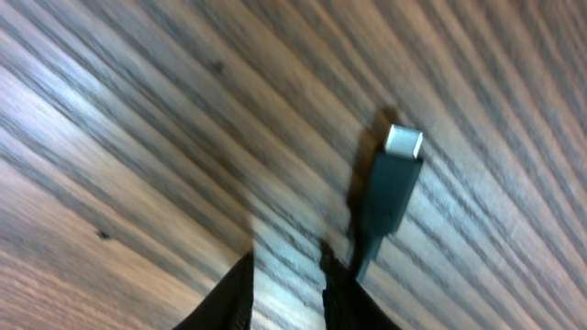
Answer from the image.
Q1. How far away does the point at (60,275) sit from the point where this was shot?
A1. 0.094 metres

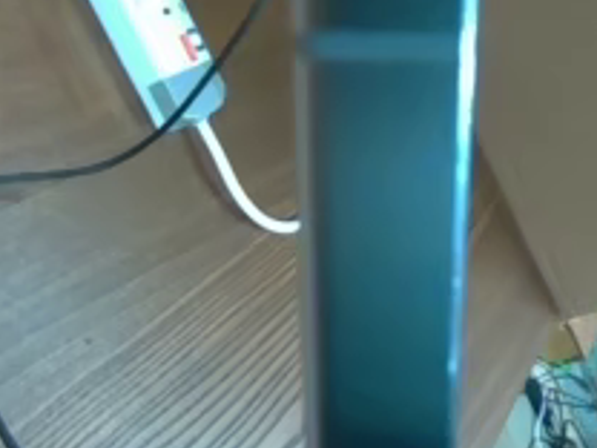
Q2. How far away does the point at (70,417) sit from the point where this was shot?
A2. 0.498 metres

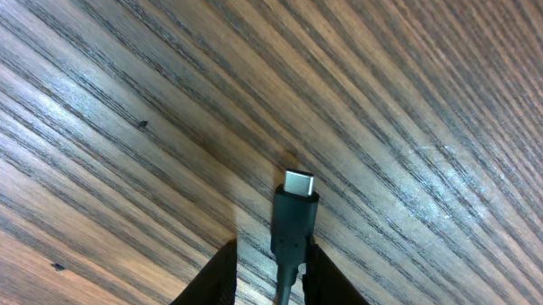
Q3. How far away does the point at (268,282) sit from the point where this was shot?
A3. 0.101 metres

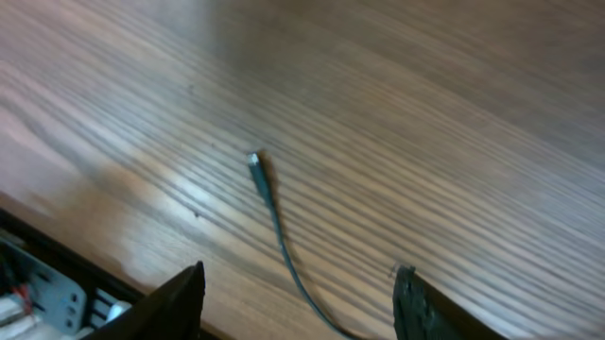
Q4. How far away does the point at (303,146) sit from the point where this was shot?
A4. 0.210 metres

